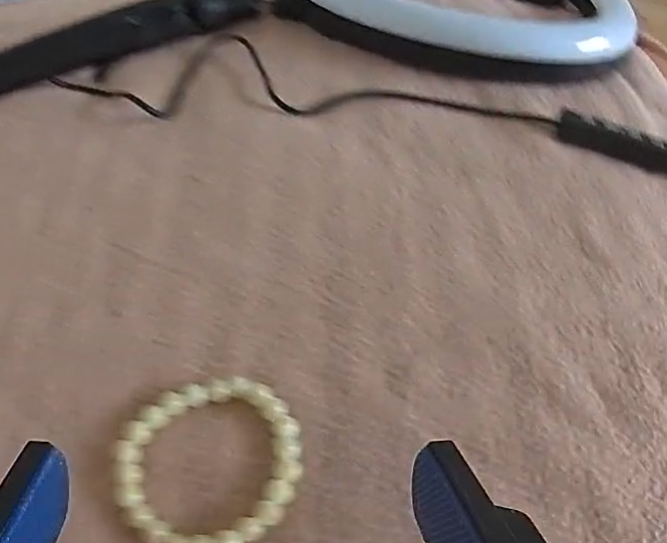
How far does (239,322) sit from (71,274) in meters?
0.07

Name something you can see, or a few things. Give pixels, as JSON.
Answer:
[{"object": "cream pearl bracelet", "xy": [209, 468]}, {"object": "ring light", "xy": [464, 9]}]

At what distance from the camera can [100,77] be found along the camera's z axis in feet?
1.08

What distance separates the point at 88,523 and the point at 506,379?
14.8 centimetres

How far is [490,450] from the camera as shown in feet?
0.64

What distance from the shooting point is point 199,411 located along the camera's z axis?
198 millimetres

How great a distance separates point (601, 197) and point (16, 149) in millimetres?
294

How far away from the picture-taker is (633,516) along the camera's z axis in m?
0.18

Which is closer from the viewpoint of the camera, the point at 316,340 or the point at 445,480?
the point at 445,480

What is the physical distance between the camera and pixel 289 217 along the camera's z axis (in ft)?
0.85

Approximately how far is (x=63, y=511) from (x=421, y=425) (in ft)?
0.41

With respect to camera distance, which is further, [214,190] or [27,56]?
[27,56]

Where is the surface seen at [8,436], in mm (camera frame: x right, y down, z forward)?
(-111, 57, 187)

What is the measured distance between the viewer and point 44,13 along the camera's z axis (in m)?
0.38

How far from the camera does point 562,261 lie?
24.8 centimetres

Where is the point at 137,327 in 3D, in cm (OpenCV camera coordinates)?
(-7.2, 2.1, 21.9)

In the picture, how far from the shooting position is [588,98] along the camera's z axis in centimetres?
33.1

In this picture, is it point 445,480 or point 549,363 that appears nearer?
point 445,480
